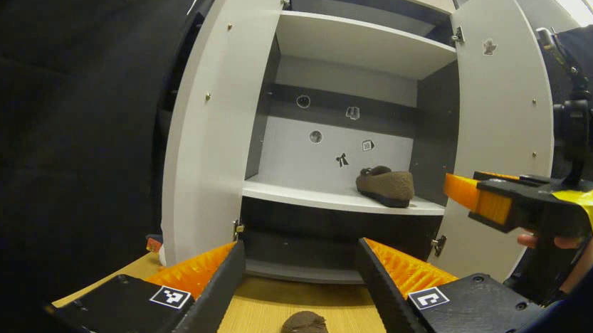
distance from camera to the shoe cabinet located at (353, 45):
0.505 meters
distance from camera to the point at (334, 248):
0.604 meters
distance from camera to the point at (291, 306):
0.467 meters
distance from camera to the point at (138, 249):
0.747 meters
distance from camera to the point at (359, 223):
0.703 meters
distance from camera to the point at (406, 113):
0.663 meters
